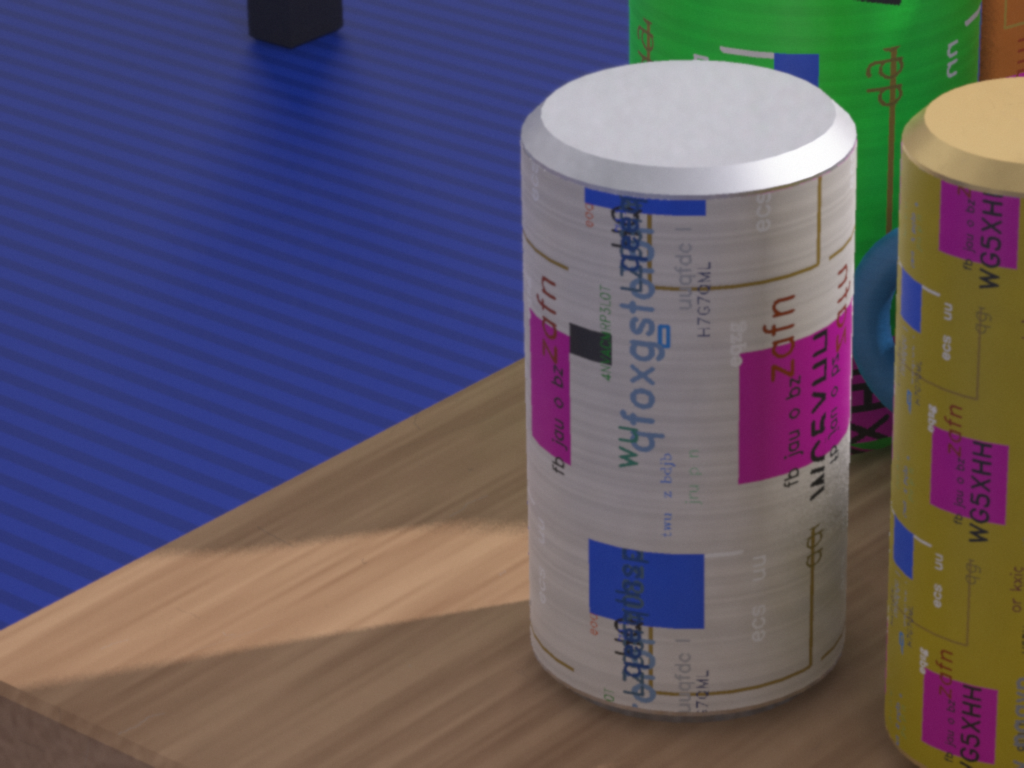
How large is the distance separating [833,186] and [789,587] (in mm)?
84

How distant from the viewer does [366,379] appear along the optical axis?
7.969 ft

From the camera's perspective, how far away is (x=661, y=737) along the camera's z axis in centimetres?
72.6

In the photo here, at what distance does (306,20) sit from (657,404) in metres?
2.344

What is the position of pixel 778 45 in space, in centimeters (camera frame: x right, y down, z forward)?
(5.9, -7.4, 78.8)

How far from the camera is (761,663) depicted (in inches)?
28.50

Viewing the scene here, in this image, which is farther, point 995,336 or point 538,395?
point 538,395

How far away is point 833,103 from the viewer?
2.321 ft

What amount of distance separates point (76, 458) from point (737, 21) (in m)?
1.581

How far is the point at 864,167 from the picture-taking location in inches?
31.55

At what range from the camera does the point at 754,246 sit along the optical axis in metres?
0.683

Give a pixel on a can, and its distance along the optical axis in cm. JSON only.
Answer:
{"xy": [688, 385], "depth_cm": 69.4}

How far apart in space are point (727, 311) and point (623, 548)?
0.056 m

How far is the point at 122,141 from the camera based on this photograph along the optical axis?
283.2 centimetres

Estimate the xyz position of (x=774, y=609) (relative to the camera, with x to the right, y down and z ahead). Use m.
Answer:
(0.053, 0.045, 0.720)

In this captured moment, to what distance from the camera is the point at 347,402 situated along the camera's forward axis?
7.865ft

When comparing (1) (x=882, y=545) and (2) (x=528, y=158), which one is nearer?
(2) (x=528, y=158)

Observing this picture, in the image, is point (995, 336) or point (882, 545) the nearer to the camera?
point (995, 336)
